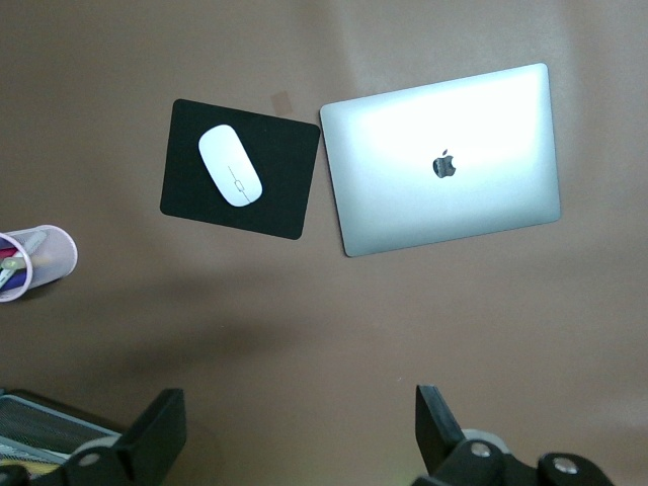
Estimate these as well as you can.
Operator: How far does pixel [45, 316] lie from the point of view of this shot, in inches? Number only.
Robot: 23
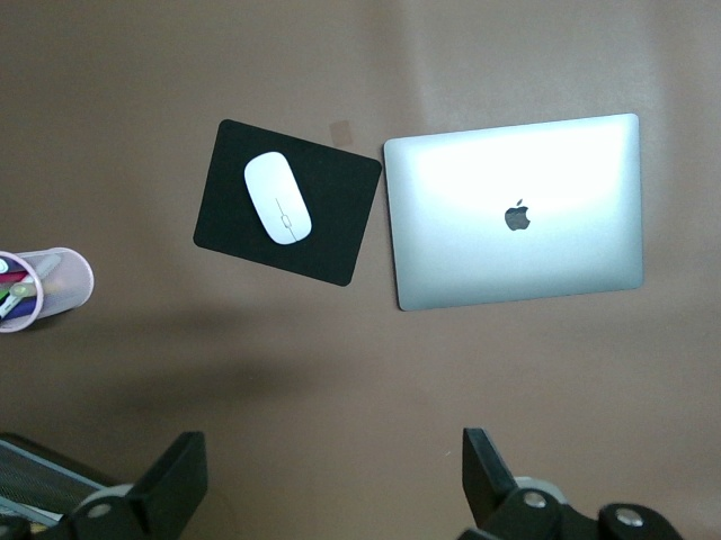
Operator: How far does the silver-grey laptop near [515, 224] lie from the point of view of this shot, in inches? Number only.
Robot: 21
